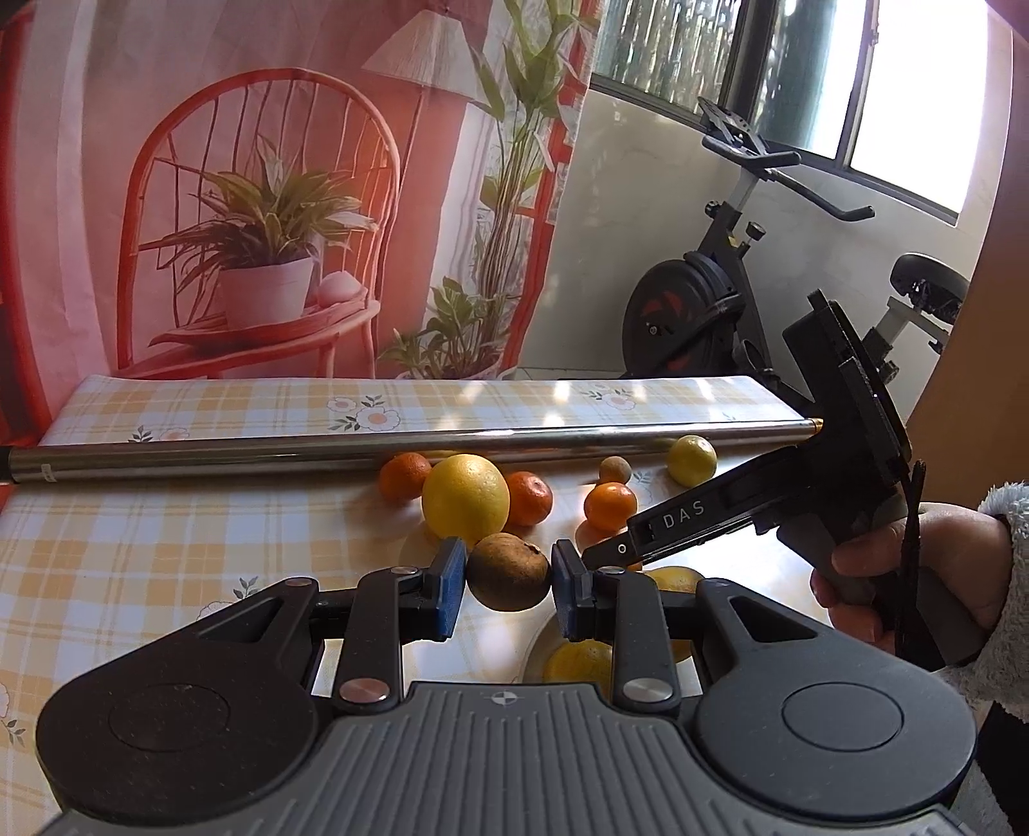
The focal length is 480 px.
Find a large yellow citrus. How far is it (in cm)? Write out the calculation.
Pixel: (466, 500)
Edge pixels: (423, 485), (508, 513)
Size in the image = √((508 − 423)² + (513 − 485)²) = 89 px
True size ≈ 5.4 cm
Distance = focal length × true size / size in the image = 480 × 5.4 / 89 = 29.1 cm
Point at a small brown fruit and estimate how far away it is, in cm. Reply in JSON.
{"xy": [616, 468], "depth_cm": 38.0}
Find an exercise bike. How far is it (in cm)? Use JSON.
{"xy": [691, 320], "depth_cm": 124.8}
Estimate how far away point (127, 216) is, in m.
0.342
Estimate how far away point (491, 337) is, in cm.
102.4
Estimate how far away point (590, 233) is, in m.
1.441
